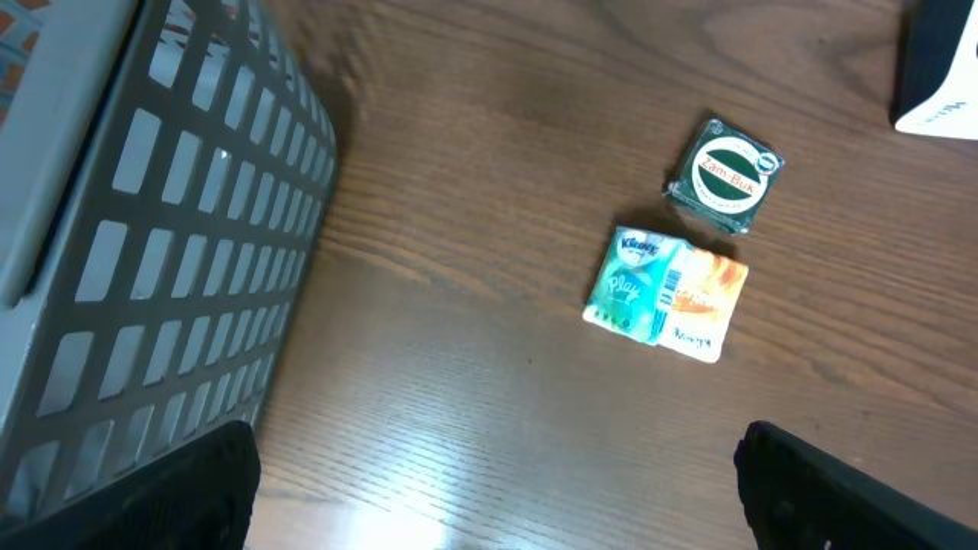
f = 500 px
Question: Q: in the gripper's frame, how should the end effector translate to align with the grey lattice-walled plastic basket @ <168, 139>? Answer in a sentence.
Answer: The end effector points straight at the grey lattice-walled plastic basket @ <168, 139> after shifting 111mm to the left and 40mm up.

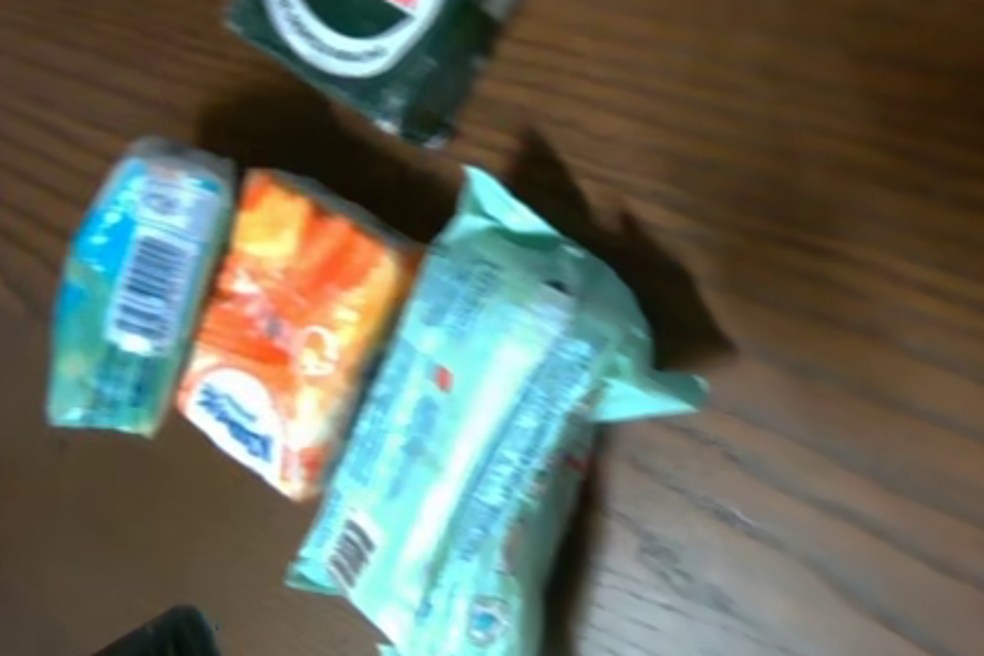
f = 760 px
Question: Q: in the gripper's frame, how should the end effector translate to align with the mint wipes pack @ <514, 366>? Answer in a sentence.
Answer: The end effector points straight at the mint wipes pack @ <514, 366> after shifting 15mm to the left and 3mm up.

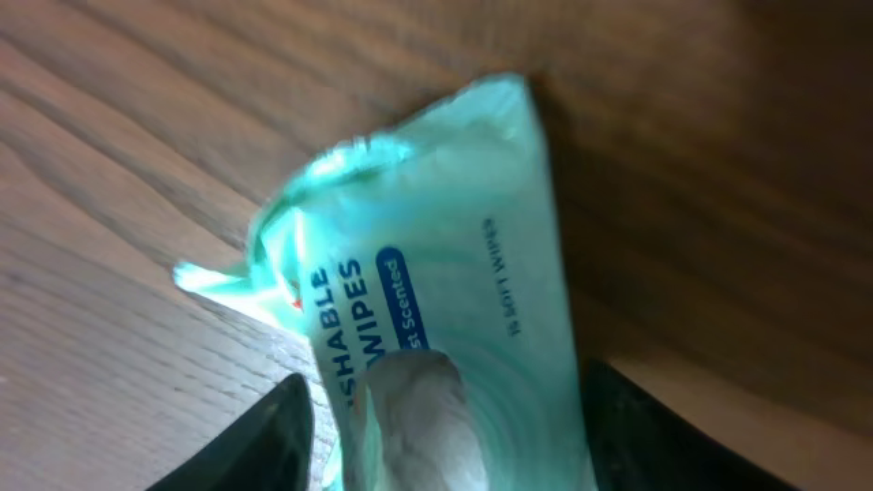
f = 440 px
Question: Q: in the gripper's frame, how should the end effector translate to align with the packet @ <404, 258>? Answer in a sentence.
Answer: The end effector points straight at the packet @ <404, 258> after shifting 5mm to the left and 33mm up.

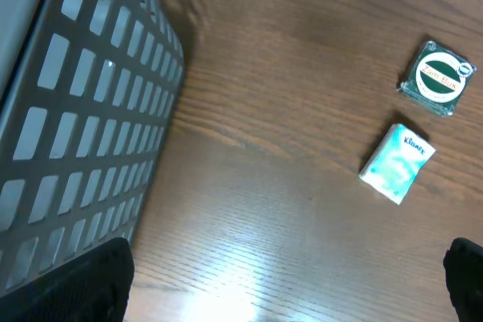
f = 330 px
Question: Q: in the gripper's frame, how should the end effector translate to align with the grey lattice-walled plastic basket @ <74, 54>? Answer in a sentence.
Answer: The end effector points straight at the grey lattice-walled plastic basket @ <74, 54> after shifting 111mm to the left and 40mm up.

